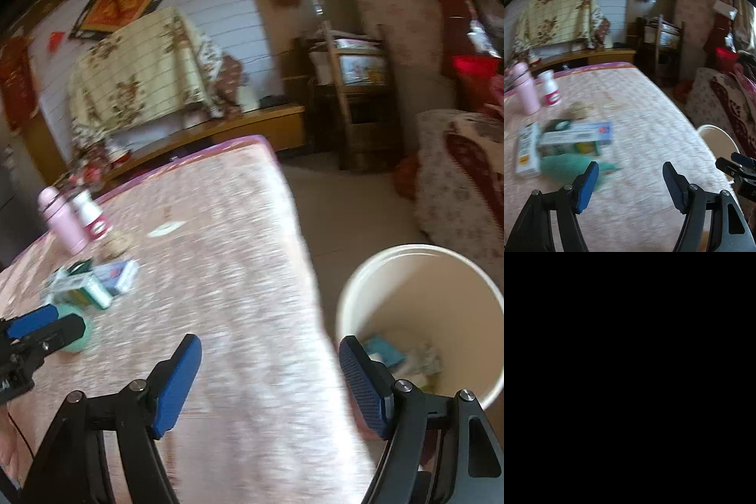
### So is the spot at 378,171 further from the camera than 230 cm, would you say?
no

### What's the difference between how far the spot at 241,333 is and how far the spot at 279,369 is from the camera? Tell me briefly.
About 3.3 cm.

### I'd like the distance from the camera to the spot at 77,208. Answer in a sentence.
The spot at 77,208 sits about 38.6 cm away.

### I'd like the distance from the camera to the spot at 325,132. Tell me briefly.
Approximately 141.5 cm.

### If I drew a straight line from the spot at 325,132 to the spot at 279,369, how long would it be? Tell me briefly.
Approximately 161.4 cm.

